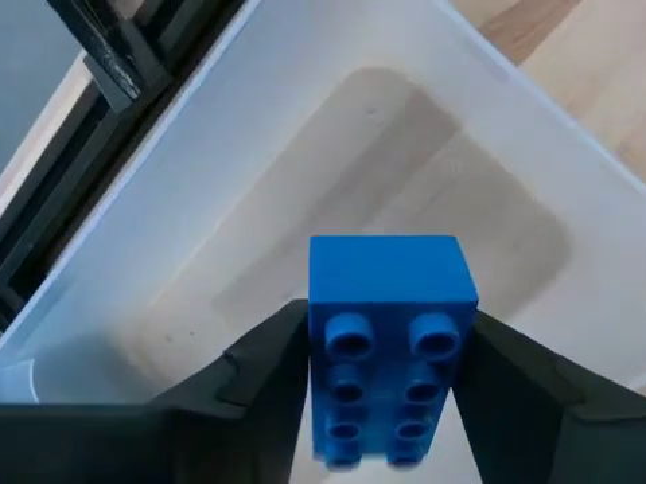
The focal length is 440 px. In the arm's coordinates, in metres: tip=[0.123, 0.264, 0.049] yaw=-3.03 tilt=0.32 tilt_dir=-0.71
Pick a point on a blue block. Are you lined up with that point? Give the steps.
Blue block: at (389, 336)
Spot straight below the gripper: (383, 321)
Error right in the picture ~ 0.003 m
Error up in the picture ~ 0.004 m
Picture right, in the arm's axes = (cos(yaw), sin(yaw)) = (cos(-3.03), sin(-3.03)) = (-0.994, -0.111)
Picture up, in the arm's axes = (-sin(yaw), cos(yaw)) = (0.111, -0.994)
Move = error right * picture right + error up * picture up = 0.003 * (-0.994, -0.111) + 0.004 * (0.111, -0.994) = (-0.003, -0.004) m
Goal = tip + move = (0.123, 0.264) + (-0.003, -0.004) = (0.120, 0.260) m
Length of the move = sqrt((-0.003)**2 + (-0.004)**2) = 0.005 m
Lined up (within 0.02 m)? 0.005 < 0.02, so yes
